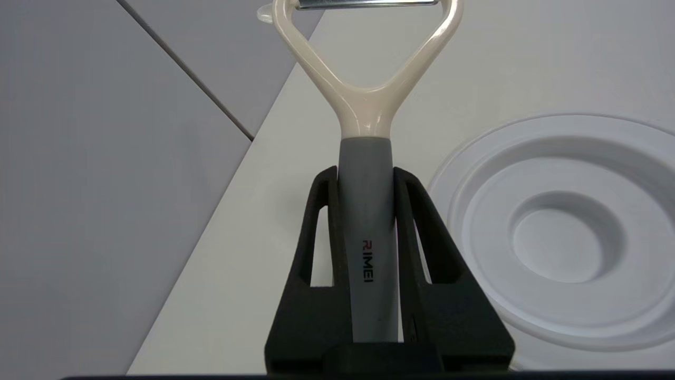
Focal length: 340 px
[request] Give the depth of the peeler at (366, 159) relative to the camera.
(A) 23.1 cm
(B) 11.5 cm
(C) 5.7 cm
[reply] B
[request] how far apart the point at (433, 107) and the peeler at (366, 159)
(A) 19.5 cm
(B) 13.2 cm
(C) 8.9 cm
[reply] B
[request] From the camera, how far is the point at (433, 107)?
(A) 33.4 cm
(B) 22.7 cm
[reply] B
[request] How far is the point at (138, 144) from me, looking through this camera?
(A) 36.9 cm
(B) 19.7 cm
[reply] B
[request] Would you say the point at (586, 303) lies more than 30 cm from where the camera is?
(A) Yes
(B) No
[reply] B
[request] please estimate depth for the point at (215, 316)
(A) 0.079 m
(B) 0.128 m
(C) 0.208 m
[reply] C
